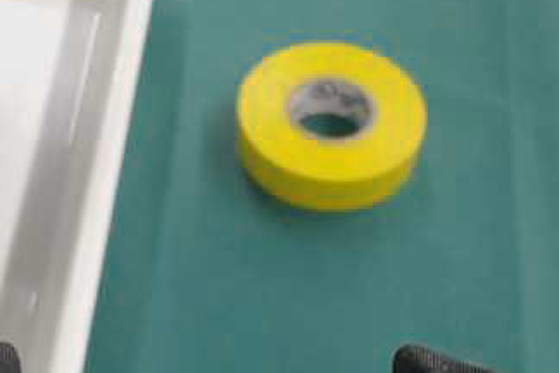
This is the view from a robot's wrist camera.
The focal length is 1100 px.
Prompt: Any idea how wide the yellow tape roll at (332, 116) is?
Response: 74 mm

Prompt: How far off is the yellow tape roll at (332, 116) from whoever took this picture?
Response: 457 mm

